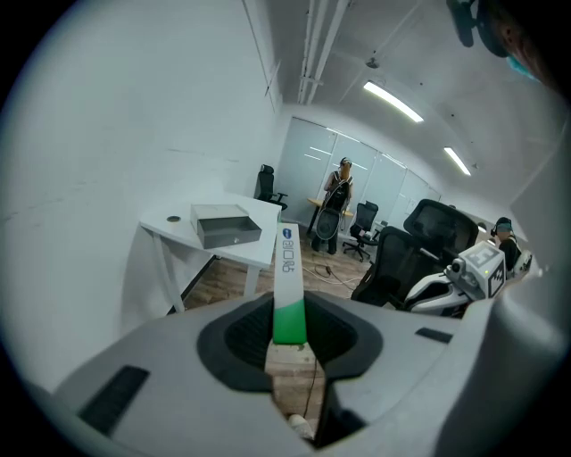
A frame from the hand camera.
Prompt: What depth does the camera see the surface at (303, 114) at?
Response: 224.1 centimetres

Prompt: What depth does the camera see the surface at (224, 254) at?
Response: 41.3 centimetres

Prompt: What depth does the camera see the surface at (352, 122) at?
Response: 225.2 centimetres

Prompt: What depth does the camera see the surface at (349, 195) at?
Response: 174.4 centimetres

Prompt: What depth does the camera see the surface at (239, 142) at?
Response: 109.0 centimetres

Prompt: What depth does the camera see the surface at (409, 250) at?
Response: 46.8 centimetres

